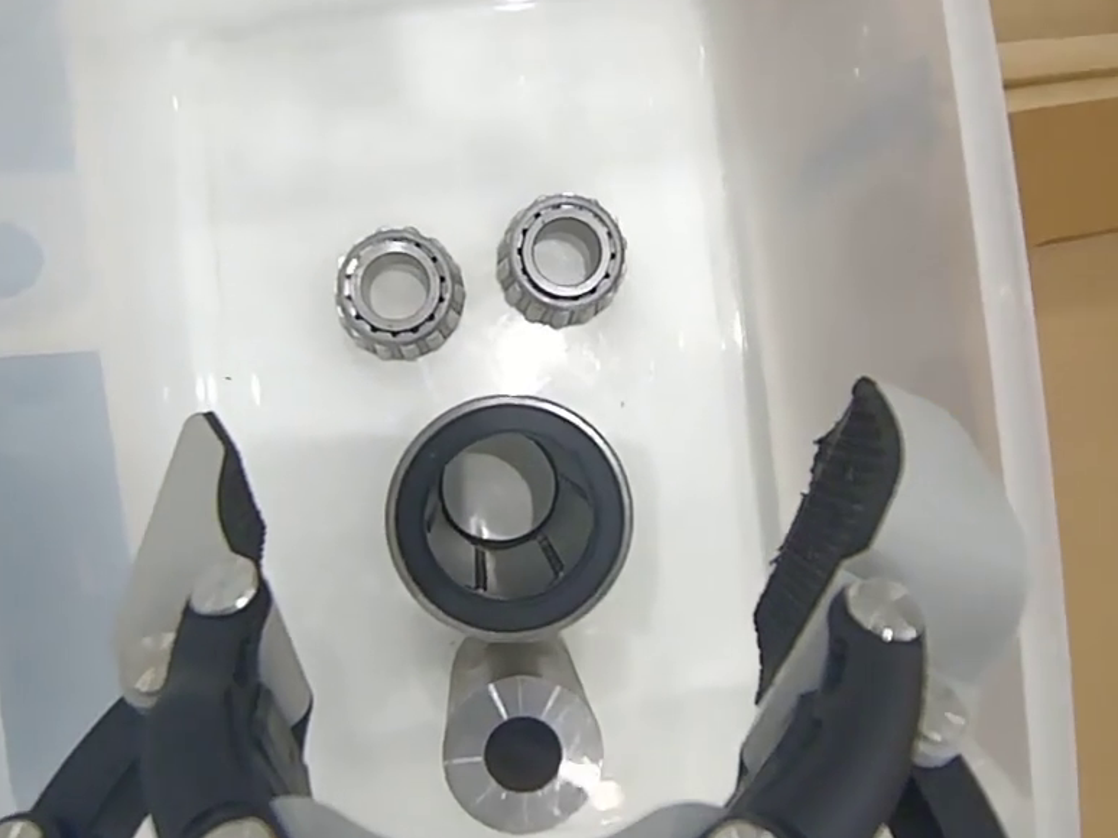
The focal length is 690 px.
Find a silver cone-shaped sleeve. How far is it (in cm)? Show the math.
Position in the image: (519, 747)
Endpoints: (445, 736), (600, 736)
Size in the image = 600 − 445 = 155 px
Actual size ≈ 3.6 cm
Distance from the camera = focal length × actual size / size in the image = 690 × 3.6 / 155 = 16.0 cm
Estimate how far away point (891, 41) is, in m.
0.138
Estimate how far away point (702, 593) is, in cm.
21.3
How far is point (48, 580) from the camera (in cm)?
13.3
